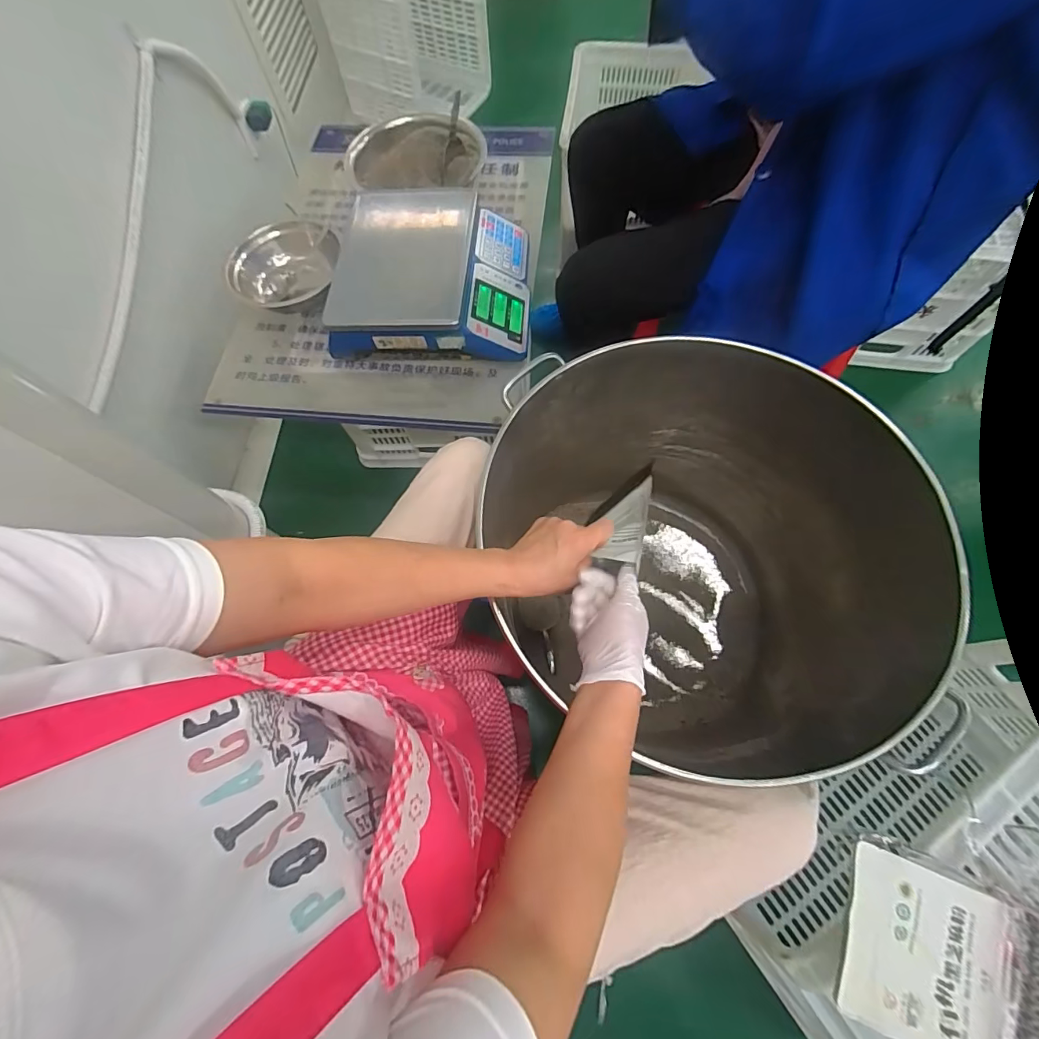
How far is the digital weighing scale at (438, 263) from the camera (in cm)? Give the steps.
Endpoints: (324, 303), (529, 302)
Actual span: about 35.5 cm
Span in pixels = sqrt((529 - 324)^2 + (303 - 302)^2) = 205 px
Focal length: about 460 px
Distance = focal length * actual span / span in pixels = 460 * 35.5 / 205 = 79.7 cm
